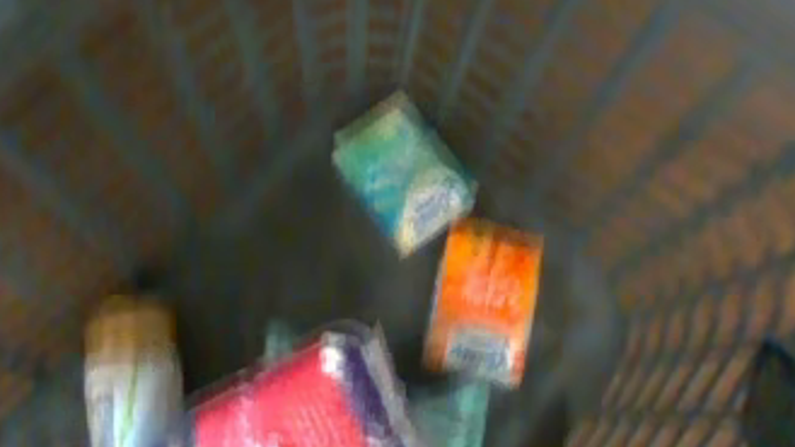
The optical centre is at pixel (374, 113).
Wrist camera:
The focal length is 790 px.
With axes x right, y down, z forward, give the vector in cm that goes from the camera to the pale green packet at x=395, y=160. (1.3, 2.8, 45.4)
Determine the vector, in cm, from the camera's origin to the orange pack, with components along x right, y down, z forward. (6.6, 8.7, 43.8)
